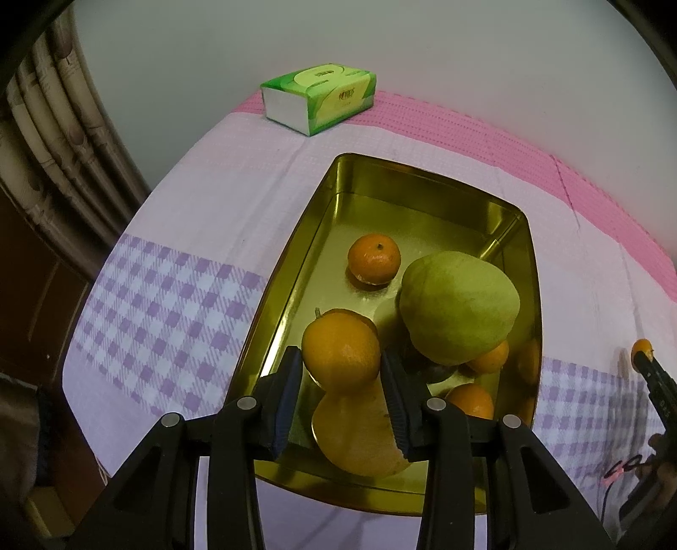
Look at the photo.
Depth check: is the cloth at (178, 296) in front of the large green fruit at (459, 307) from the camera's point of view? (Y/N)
N
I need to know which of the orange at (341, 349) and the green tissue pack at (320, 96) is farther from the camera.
the green tissue pack
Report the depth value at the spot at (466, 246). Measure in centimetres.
21.4cm
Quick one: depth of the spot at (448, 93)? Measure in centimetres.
31.4cm
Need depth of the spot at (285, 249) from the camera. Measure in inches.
5.9in
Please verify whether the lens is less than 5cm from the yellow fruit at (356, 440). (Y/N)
N
